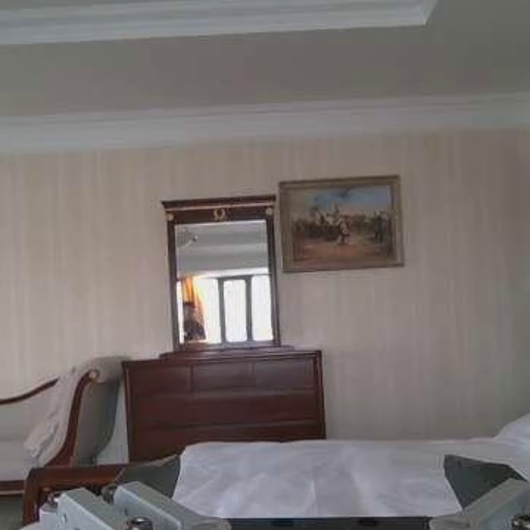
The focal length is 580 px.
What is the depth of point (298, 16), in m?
2.833
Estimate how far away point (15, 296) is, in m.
3.804
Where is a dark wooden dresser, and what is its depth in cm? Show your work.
Position in the image: (258, 393)
Edges: (127, 409), (321, 396)
Size in the image = √((321 − 127)² + (409 − 396)²) = 194 px
Physical size ≈ 112.4 cm
Depth = focal length × physical size ÷ size in the image = 580 × 112.4 ÷ 194 = 336.0 cm
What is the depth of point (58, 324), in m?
3.810
